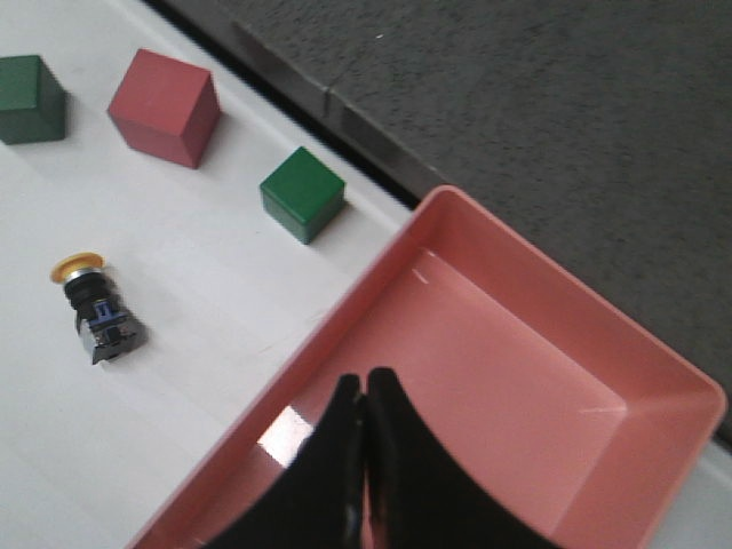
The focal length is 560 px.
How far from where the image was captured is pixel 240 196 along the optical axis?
482 millimetres

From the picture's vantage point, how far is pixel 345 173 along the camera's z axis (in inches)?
19.51

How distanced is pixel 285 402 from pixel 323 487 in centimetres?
34.4

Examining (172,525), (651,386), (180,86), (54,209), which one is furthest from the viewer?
(54,209)

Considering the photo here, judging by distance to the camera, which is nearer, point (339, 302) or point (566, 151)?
point (339, 302)

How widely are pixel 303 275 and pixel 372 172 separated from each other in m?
0.11

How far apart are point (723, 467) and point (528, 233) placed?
26.4 centimetres

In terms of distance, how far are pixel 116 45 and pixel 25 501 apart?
0.38 meters

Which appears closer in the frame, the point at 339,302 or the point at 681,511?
the point at 339,302

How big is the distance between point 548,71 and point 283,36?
202mm

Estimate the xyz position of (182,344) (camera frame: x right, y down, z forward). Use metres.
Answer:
(-0.141, 0.065, 0.442)

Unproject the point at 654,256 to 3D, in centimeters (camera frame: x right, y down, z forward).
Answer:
(20.5, -0.3, 39.8)

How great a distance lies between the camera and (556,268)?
1.222 ft

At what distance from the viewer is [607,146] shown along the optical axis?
42.0 centimetres

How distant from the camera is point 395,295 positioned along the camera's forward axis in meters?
0.46

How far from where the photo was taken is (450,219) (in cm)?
41.5

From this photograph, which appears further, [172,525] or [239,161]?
[239,161]

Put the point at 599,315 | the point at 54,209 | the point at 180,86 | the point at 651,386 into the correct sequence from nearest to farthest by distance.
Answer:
the point at 599,315, the point at 651,386, the point at 180,86, the point at 54,209

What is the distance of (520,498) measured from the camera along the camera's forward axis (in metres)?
0.43

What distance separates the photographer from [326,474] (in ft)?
0.25

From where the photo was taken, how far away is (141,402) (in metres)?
0.43

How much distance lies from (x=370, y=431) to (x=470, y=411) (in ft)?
1.21

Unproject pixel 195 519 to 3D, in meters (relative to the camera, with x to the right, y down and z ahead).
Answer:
(-0.116, 0.180, 0.395)
